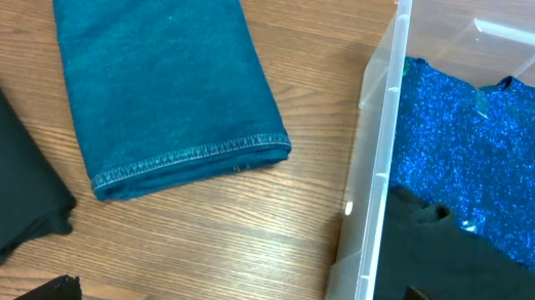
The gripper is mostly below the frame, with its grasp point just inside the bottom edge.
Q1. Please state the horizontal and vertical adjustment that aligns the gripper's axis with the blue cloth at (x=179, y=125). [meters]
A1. left: 0.060 metres, down: 0.030 metres

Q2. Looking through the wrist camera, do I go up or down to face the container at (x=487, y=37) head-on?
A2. up

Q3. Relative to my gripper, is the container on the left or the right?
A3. right

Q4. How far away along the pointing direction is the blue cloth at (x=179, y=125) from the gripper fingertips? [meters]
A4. roughly 0.260 metres

